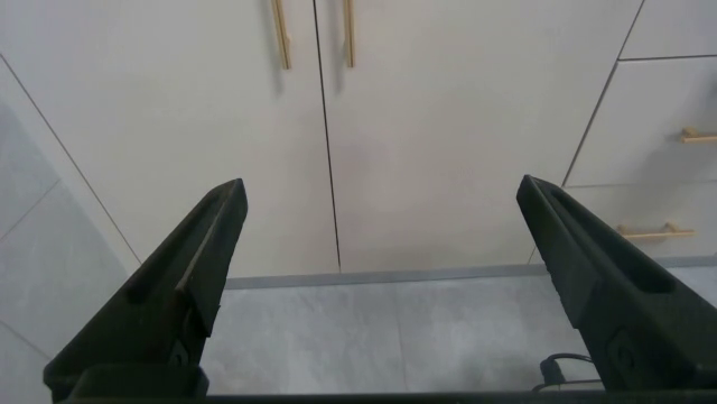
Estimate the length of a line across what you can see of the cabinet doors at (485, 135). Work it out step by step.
Real size ~ 40.1 cm
Endpoints: (331, 135), (580, 135)
Size in the image = 580 - 331 = 249 px
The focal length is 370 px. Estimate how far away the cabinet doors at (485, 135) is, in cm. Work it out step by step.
Depth = focal length * real size / size in the image = 370 * 40.1 / 249 = 59.6 cm
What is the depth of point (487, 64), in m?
0.506
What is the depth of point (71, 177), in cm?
61.1
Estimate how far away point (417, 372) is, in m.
0.744
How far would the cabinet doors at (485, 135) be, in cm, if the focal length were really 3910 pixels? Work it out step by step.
Depth = focal length * real size / size in the image = 3910 * 40.1 / 249 = 629.7 cm
